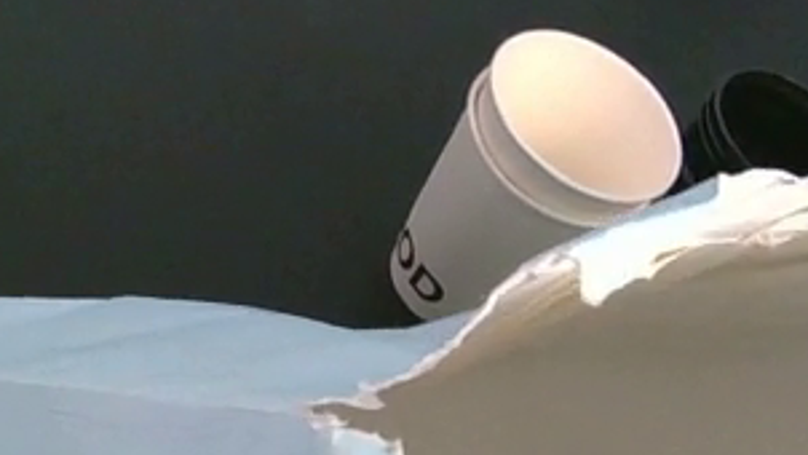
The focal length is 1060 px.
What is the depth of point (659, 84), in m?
0.66
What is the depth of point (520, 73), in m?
0.43
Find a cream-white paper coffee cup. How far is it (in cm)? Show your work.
Location: (504, 172)
Endpoints: (406, 221), (647, 81)
Size in pixels = √((647 − 406)² + (221 − 81)²) = 279 px
Real size ≈ 11.7 cm
Distance = focal length × real size ÷ size in pixels = 1060 × 11.7 ÷ 279 = 44.5 cm
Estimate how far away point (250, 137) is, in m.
0.52
